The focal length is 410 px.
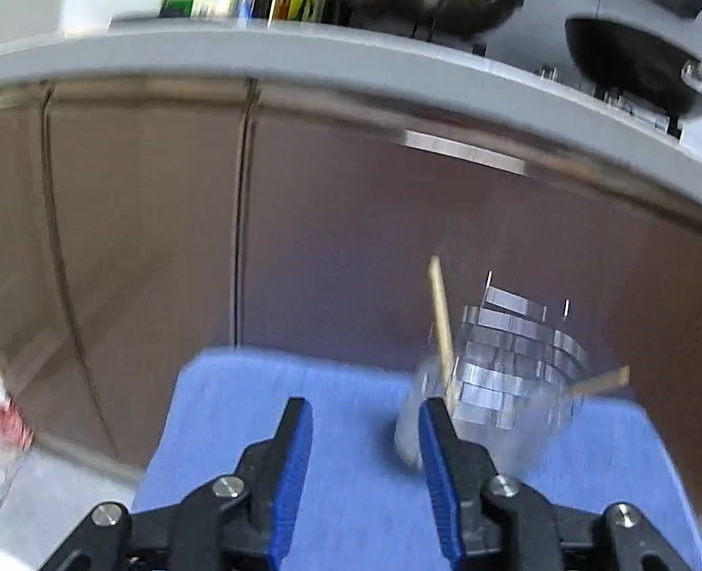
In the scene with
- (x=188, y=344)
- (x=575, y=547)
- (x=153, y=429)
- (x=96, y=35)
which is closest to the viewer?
(x=575, y=547)

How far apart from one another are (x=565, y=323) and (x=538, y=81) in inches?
10.20

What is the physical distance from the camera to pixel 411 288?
407 mm

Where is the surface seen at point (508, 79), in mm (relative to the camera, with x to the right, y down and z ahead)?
(127, -171, 290)

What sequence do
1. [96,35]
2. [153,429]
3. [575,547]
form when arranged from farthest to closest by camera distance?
[153,429] > [96,35] > [575,547]

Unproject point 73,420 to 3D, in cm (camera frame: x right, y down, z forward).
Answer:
(-51.2, 24.0, 59.9)

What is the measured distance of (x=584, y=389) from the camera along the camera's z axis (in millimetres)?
261

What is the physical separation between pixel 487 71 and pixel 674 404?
551 mm

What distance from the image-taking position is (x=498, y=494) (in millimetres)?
70

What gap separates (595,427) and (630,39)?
54.3cm

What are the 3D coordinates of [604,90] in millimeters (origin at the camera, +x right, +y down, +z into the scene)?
(420, -334, 537)

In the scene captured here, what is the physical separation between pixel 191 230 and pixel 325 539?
313mm

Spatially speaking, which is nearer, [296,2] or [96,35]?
[96,35]

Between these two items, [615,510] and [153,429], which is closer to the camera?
[615,510]

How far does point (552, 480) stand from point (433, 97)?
0.378 meters

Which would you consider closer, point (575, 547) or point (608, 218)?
point (575, 547)

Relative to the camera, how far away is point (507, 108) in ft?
0.993

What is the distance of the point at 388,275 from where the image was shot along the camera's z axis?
15.78 inches

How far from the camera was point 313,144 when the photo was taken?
34.3 cm

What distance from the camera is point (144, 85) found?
0.321 metres

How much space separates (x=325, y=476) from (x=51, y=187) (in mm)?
436

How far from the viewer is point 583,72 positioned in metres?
0.548

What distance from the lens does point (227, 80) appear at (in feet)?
1.043
